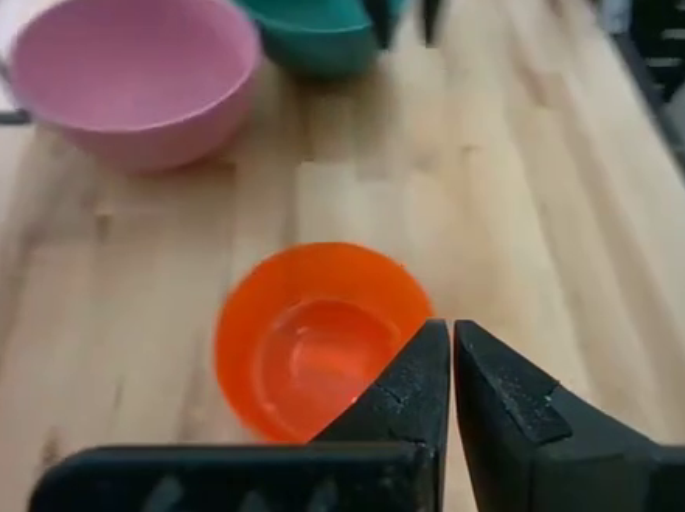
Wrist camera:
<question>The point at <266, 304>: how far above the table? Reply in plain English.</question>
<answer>It's 0.8 inches up.</answer>
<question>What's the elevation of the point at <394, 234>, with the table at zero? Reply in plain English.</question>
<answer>Its height is 0.0 inches.</answer>
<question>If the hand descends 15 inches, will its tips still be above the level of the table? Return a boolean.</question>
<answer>false</answer>
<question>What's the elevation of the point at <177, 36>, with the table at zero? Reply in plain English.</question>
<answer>It's 1.8 inches up.</answer>
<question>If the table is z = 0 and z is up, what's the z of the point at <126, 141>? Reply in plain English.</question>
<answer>It's 2.5 inches up.</answer>
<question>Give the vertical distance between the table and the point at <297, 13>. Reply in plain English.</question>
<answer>Its height is 0.7 inches.</answer>
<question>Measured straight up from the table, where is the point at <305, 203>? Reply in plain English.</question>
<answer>Its height is 0.0 inches.</answer>
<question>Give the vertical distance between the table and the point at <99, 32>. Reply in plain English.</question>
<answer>It's 2.1 inches up.</answer>
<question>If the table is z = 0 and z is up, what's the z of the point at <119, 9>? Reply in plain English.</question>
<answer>It's 2.5 inches up.</answer>
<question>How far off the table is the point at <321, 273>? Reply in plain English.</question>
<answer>It's 1.0 inches up.</answer>
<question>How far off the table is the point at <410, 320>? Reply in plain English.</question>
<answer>It's 0.8 inches up.</answer>
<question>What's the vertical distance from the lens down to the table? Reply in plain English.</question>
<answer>It's 11.6 inches up.</answer>
